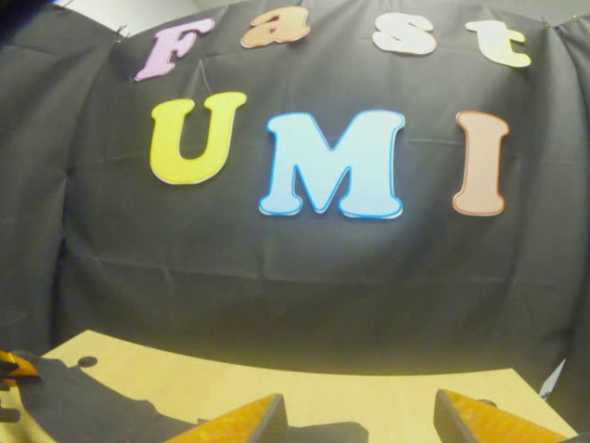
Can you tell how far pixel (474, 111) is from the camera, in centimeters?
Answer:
65.2 cm
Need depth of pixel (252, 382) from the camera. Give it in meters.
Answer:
0.537 m
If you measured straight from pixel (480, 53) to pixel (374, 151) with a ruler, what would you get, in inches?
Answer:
21.0 in
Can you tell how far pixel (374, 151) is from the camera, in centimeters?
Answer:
71.9 cm
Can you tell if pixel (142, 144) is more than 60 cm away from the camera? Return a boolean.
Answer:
true
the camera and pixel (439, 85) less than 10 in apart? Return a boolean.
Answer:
false
